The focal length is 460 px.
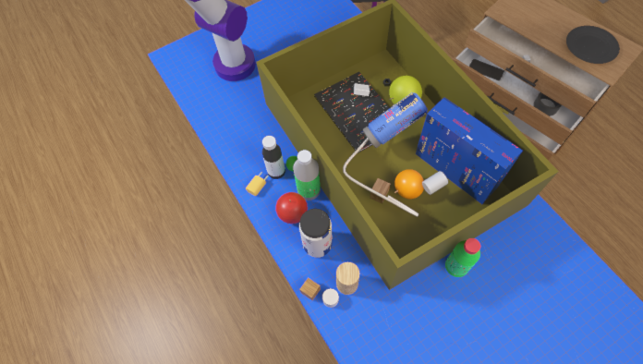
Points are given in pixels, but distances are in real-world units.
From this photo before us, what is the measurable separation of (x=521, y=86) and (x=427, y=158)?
100.9cm

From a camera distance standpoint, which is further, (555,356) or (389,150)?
(389,150)

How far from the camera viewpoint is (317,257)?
106.1cm

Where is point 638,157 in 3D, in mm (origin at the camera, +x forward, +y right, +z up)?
(2086, 1422, 110)

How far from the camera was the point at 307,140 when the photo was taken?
1042 millimetres

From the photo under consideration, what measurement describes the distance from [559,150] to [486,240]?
123.6cm

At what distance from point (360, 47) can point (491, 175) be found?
1.691 feet

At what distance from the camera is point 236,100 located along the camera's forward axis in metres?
1.28

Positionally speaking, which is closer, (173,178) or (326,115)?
(326,115)

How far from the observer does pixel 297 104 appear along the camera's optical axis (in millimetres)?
1265

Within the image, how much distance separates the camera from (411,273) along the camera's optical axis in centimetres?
100.9

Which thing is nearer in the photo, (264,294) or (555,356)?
(555,356)

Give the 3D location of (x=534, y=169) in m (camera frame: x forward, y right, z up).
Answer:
(1.004, 0.461, 0.027)

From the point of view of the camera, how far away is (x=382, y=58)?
1330 mm

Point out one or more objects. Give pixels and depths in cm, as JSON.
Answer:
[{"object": "book", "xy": [352, 108], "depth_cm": 124.2}, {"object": "block", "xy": [309, 289], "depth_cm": 100.2}, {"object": "bottle", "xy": [272, 158], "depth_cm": 107.5}, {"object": "charger", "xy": [256, 185], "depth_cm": 113.2}]

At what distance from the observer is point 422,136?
1.10 metres

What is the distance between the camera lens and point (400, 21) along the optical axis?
1203 millimetres

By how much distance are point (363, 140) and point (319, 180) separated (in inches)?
7.29
